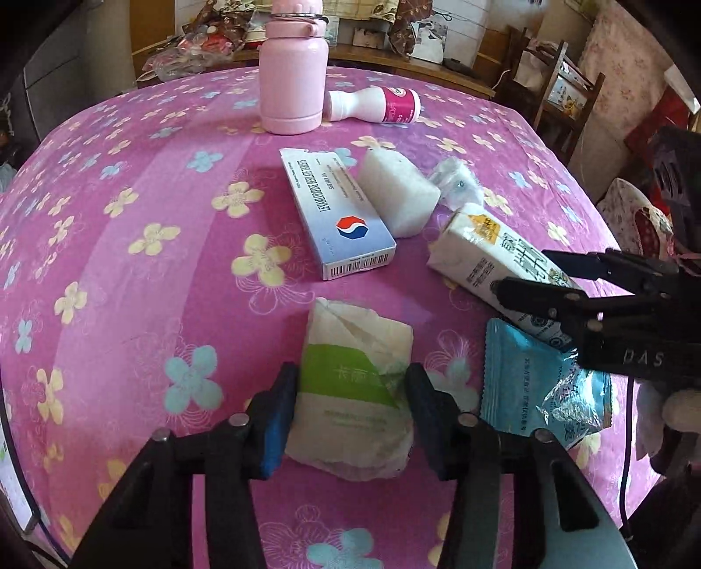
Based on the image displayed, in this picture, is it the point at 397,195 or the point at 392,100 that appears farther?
the point at 392,100

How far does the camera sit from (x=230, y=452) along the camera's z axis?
6.1 centimetres

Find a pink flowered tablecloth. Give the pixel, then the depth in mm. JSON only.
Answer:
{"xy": [132, 272], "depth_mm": 140}

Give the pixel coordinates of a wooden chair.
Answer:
(557, 88)

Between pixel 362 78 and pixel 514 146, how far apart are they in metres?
0.326

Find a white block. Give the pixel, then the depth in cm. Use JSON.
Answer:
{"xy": [397, 197], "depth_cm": 15.2}

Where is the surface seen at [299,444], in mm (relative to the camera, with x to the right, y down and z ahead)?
(-21, 60, 100)

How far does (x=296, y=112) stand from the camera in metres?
0.217

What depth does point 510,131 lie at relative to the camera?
1.295 ft

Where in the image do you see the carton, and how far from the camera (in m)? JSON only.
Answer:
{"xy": [495, 267], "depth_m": 0.137}

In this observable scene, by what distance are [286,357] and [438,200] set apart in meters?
0.132

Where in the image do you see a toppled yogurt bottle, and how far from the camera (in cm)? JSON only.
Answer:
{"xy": [377, 105], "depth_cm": 24.7}

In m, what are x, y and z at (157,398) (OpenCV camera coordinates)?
(-0.101, 0.051, 0.107)

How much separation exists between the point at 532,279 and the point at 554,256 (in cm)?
5.7

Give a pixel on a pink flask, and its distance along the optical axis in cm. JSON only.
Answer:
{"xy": [292, 75], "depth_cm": 17.9}

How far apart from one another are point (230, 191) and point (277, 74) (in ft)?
0.416

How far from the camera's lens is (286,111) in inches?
8.39

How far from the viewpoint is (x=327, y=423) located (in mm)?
102

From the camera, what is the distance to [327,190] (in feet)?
0.546

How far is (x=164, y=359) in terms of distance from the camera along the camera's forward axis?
0.118m

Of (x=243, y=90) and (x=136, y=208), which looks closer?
(x=136, y=208)

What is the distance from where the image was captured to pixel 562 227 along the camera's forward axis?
23.9 centimetres

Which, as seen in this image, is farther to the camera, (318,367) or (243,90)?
(243,90)
